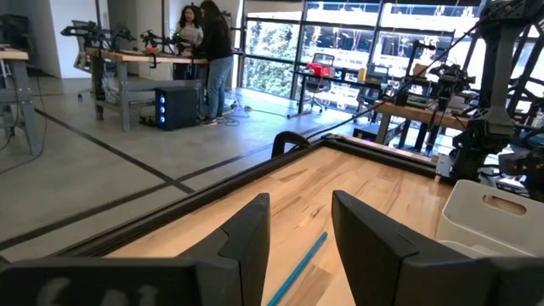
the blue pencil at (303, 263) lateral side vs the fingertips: Right
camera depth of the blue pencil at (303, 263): 0.346 m
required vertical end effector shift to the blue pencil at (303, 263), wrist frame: Down 0.190 m
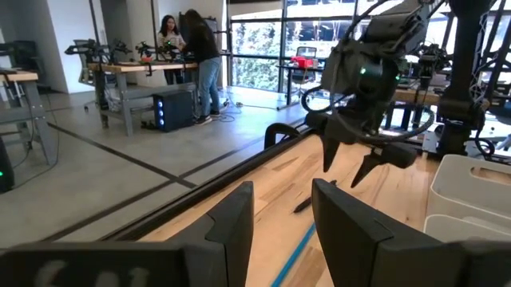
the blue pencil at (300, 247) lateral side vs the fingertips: Right
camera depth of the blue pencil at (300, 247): 0.344 m
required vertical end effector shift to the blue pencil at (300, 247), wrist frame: Down 0.188 m
